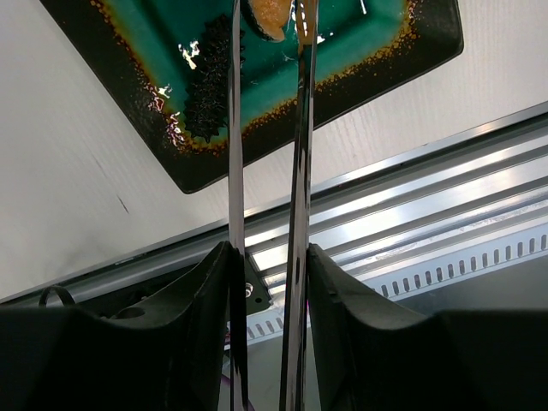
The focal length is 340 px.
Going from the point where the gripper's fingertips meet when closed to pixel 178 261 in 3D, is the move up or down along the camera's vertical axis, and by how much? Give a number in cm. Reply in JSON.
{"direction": "down", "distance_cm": 2.7}

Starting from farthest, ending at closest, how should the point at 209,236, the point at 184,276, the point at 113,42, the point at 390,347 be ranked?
the point at 209,236, the point at 113,42, the point at 184,276, the point at 390,347

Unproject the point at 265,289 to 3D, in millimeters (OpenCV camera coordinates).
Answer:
(-10, 76, 314)

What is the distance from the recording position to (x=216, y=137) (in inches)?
8.88

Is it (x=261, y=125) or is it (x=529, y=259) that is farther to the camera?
(x=529, y=259)

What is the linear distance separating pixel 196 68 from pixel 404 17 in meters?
0.131

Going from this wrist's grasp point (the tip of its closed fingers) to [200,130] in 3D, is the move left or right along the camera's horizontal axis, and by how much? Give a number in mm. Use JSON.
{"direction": "left", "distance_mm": 46}

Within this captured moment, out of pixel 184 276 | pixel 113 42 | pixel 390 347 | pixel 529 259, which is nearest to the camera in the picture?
pixel 390 347

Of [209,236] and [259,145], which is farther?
[209,236]

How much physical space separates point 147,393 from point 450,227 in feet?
0.981

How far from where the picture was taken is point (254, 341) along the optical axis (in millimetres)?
352

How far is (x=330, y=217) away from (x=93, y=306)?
0.762 feet

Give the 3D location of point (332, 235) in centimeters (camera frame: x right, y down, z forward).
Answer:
(5.0, 2.3, 29.3)

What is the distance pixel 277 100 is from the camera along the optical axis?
8.63 inches

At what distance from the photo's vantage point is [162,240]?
284mm

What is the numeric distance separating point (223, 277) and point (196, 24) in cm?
16.0

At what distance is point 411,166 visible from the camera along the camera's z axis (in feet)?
0.900

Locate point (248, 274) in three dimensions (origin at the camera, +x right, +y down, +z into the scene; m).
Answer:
(-0.024, 0.059, 0.302)

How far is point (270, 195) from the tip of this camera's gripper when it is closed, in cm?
12.4

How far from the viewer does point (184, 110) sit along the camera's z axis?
0.214 metres

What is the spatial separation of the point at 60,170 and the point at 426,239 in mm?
308

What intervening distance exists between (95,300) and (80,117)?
0.169m

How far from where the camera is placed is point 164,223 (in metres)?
0.277

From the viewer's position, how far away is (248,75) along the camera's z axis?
0.214 metres

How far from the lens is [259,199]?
272 millimetres

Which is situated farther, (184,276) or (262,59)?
(262,59)

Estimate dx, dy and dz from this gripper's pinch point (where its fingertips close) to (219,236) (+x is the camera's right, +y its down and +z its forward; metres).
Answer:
(-0.047, 0.005, 0.142)
